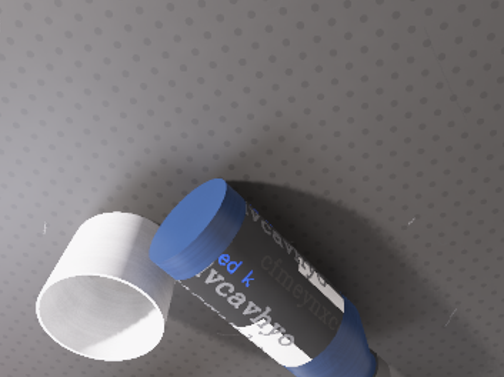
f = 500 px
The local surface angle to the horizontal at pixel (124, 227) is 88 degrees.
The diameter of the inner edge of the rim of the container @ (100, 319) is 64 millimetres.
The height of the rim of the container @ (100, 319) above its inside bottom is 49 millimetres.
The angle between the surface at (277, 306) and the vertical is 63 degrees.
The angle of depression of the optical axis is 56 degrees.
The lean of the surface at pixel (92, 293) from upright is 2 degrees.
